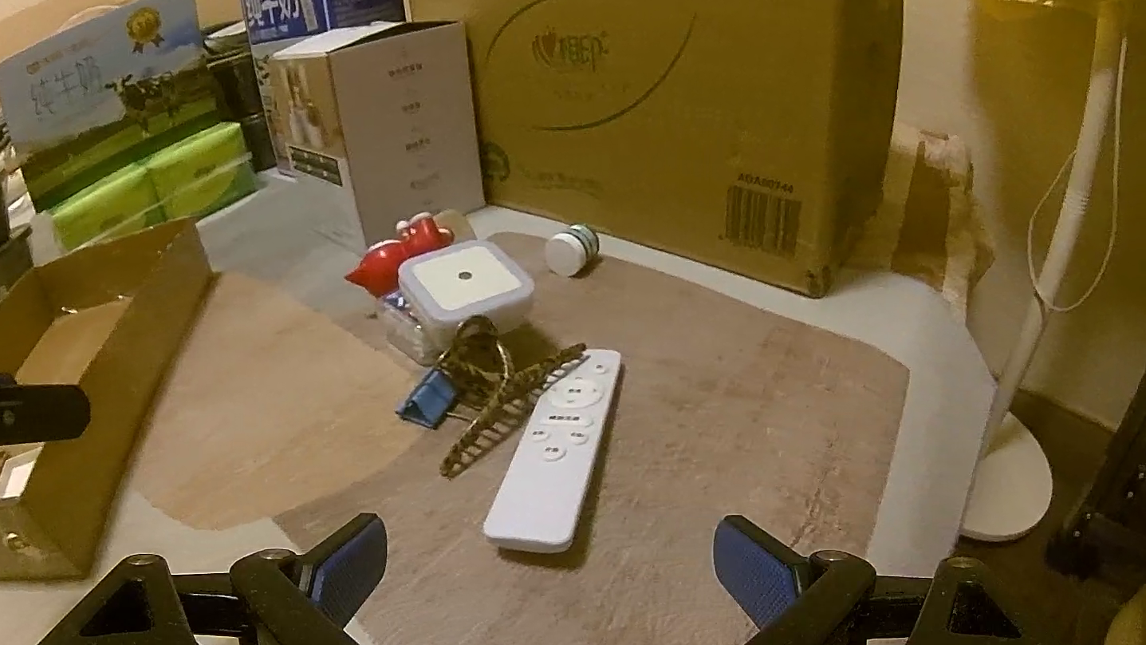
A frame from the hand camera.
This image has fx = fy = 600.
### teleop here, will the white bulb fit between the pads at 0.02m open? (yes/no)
no

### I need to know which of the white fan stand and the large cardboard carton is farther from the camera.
white fan stand

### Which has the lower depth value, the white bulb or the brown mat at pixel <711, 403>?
brown mat

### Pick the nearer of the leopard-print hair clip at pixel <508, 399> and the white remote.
white remote

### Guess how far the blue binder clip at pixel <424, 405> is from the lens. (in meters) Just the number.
0.316

